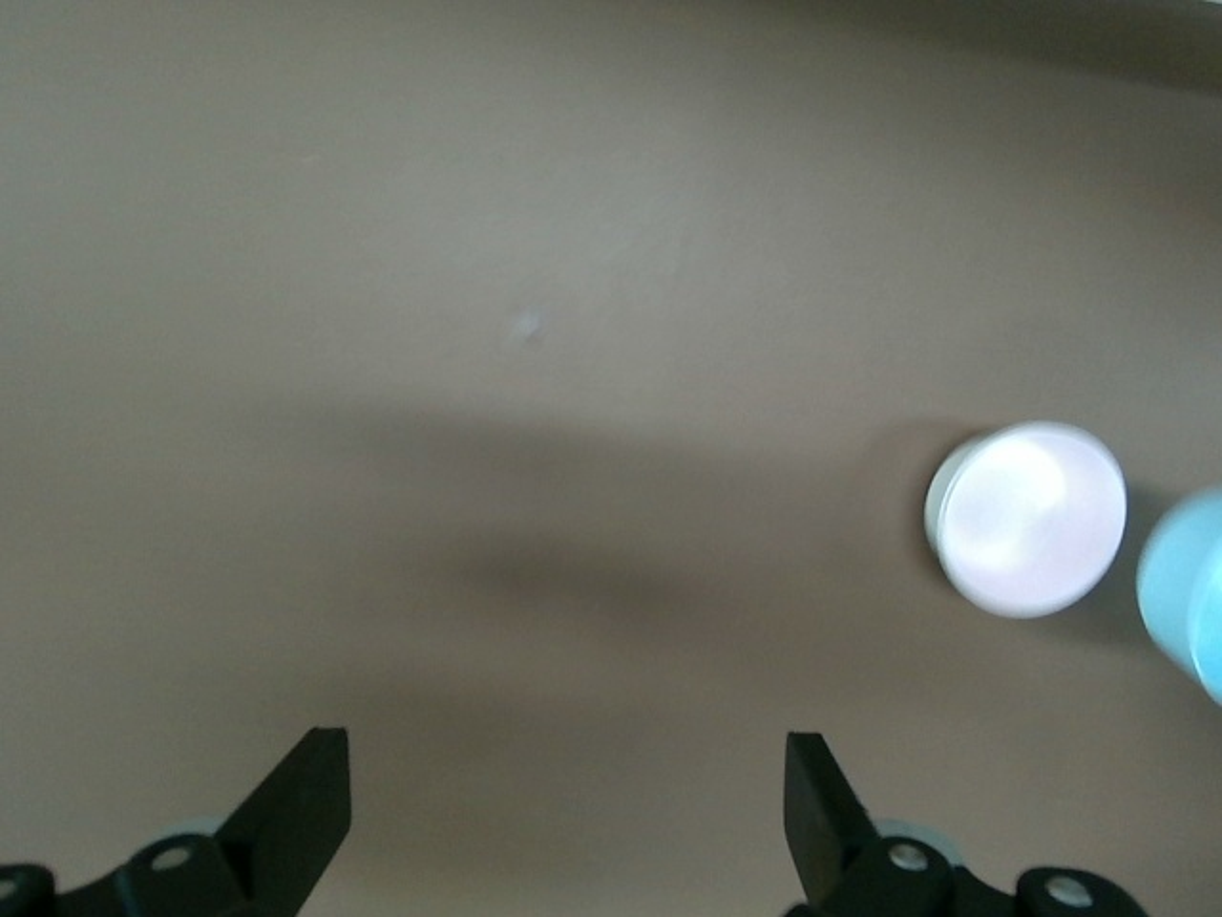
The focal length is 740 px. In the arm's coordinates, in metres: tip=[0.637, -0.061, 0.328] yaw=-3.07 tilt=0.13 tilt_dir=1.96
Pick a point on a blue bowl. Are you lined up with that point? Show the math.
Blue bowl: at (1188, 591)
Where the gripper would land: (579, 456)
Gap right in the image ≈ 0.352 m
Gap up in the image ≈ -0.072 m
Image right, in the arm's axes = (cos(yaw), sin(yaw)) = (cos(-3.07), sin(-3.07)) = (-0.997, -0.072)
Image up, in the arm's axes = (-sin(yaw), cos(yaw)) = (0.072, -0.997)
Move = gap right × image right + gap up × image up = 0.352 × (-0.997, -0.072) + (-0.072) × (0.072, -0.997) = (-0.356, 0.046) m
Goal = tip + move = (0.637, -0.061) + (-0.356, 0.046) = (0.281, -0.015) m
Length of the move = √((-0.356)² + 0.046²) = 0.359 m
Lined up (within 0.02 m)? 0.359 ≥ 0.02, so no
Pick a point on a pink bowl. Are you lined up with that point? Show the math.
Pink bowl: at (1028, 520)
Where the gripper would land: (579, 456)
Gap right in the image ≈ 0.300 m
Gap up in the image ≈ -0.051 m
Image right, in the arm's axes = (cos(yaw), sin(yaw)) = (cos(-3.07), sin(-3.07)) = (-0.997, -0.072)
Image up, in the arm's axes = (-sin(yaw), cos(yaw)) = (0.072, -0.997)
Move = gap right × image right + gap up × image up = 0.300 × (-0.997, -0.072) + (-0.051) × (0.072, -0.997) = (-0.303, 0.029) m
Goal = tip + move = (0.637, -0.061) + (-0.303, 0.029) = (0.334, -0.032) m
Length of the move = √((-0.303)² + 0.029²) = 0.304 m
Lined up (within 0.02 m)? 0.304 ≥ 0.02, so no
